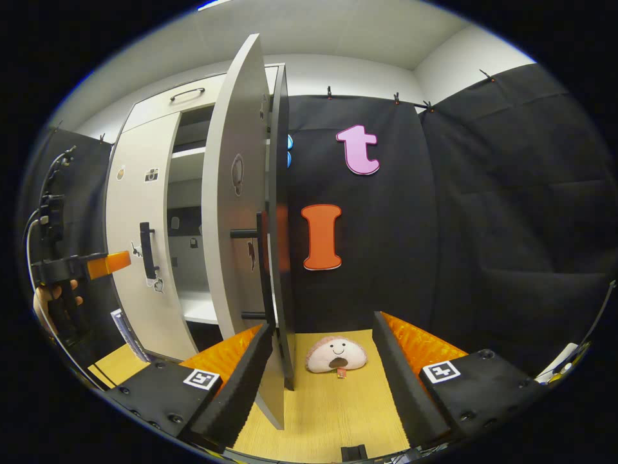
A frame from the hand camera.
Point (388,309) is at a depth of 90 cm.
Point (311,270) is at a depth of 89 cm.
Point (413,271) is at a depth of 89 cm.
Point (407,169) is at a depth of 89 cm.
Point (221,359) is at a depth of 9 cm.
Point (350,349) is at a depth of 60 cm.
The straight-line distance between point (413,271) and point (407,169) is 57 cm.
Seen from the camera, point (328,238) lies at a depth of 88 cm.
